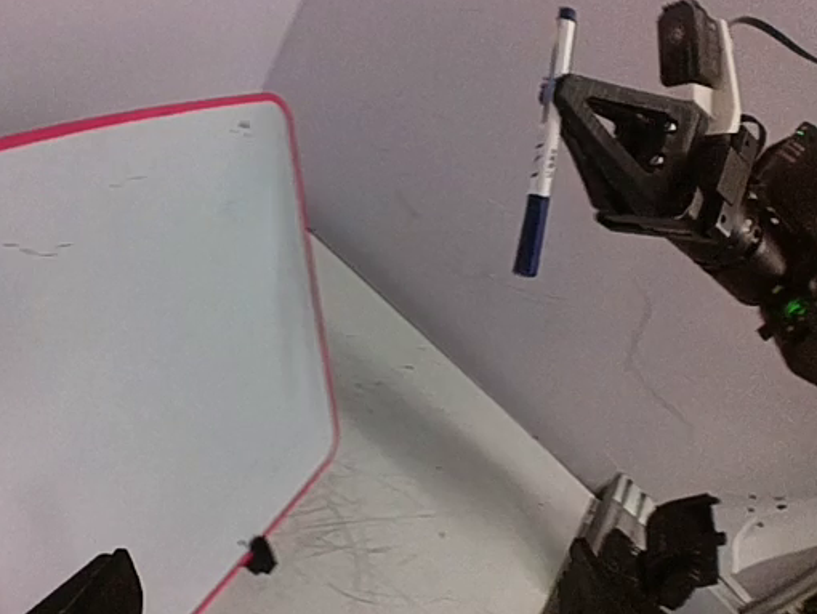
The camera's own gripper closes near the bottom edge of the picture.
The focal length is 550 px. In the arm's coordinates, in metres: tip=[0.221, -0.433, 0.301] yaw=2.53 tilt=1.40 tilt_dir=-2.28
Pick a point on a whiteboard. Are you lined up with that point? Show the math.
Whiteboard: at (88, 371)
Spot straight below the gripper: below the picture
Error right in the picture ≈ -0.080 m
Error up in the picture ≈ 0.130 m
Picture right, in the arm's axes = (cos(yaw), sin(yaw)) = (cos(2.53), sin(2.53)) = (-0.819, 0.574)
Picture up, in the arm's axes = (-sin(yaw), cos(yaw)) = (-0.574, -0.819)
Move = error right * picture right + error up * picture up = -0.080 * (-0.819, 0.574) + 0.130 * (-0.574, -0.819) = (-0.009, -0.152) m
Target = tip + move = (0.221, -0.433) + (-0.009, -0.152) = (0.212, -0.585) m
Distance to move = sqrt((-0.009)^2 + (-0.152)^2) = 0.152 m
Lined up (within 0.02 m)? 0.152 >= 0.02, so no
